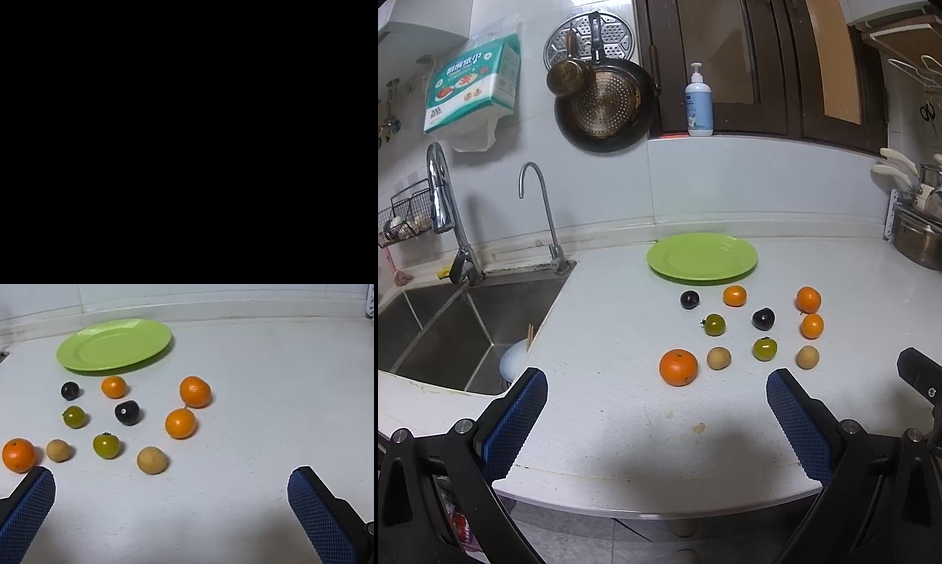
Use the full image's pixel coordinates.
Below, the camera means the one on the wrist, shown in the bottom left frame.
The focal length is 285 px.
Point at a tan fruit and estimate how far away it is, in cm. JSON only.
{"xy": [151, 460], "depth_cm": 26.9}
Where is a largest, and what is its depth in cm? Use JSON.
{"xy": [19, 455], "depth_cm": 27.4}
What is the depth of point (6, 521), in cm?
6.9
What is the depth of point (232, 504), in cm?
23.9
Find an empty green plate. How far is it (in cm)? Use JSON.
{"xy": [114, 345], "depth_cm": 54.7}
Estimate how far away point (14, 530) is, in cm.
7.0
